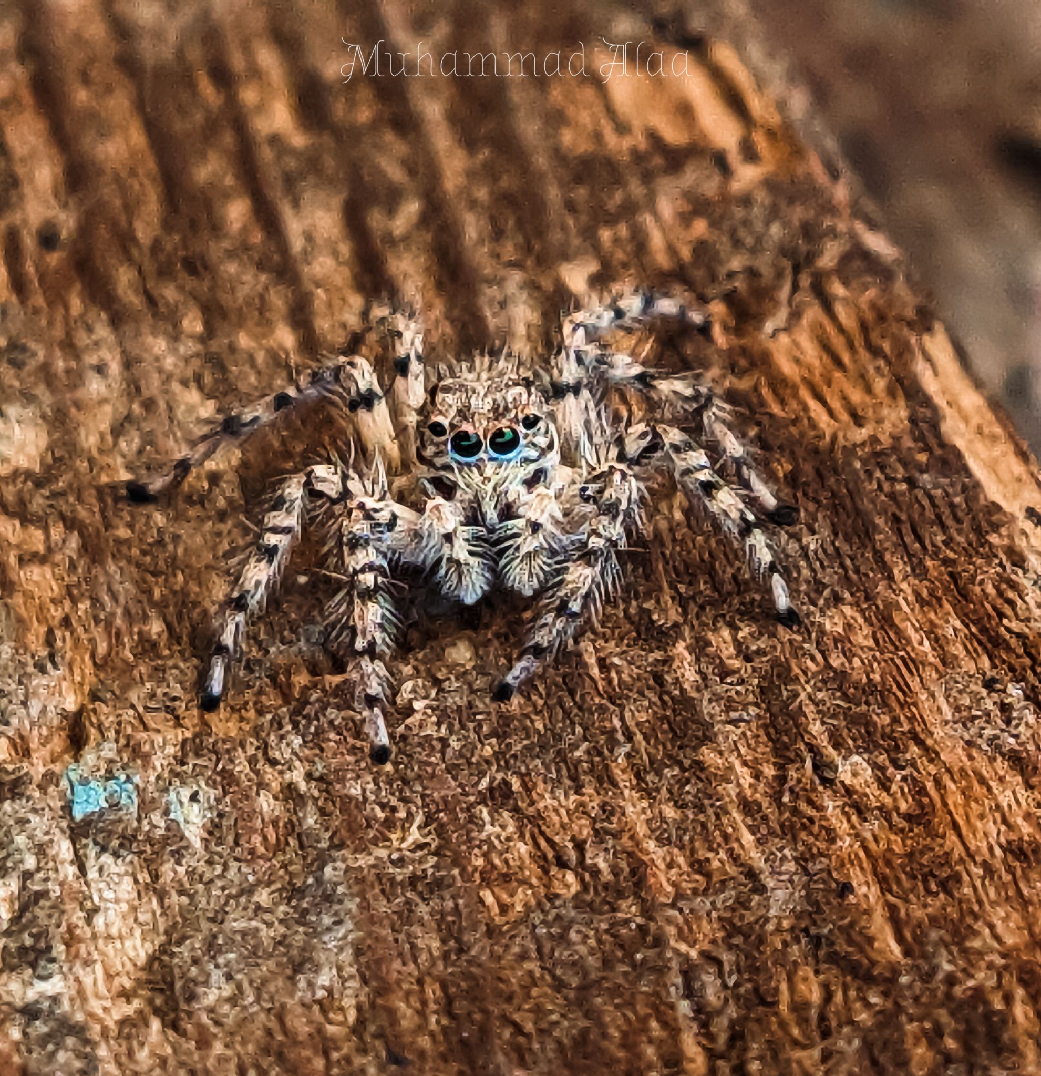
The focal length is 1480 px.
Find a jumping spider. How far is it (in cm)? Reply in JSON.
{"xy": [487, 485], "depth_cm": 2.9}
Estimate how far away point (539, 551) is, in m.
0.03
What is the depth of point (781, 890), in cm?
2.5
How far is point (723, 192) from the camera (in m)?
0.03
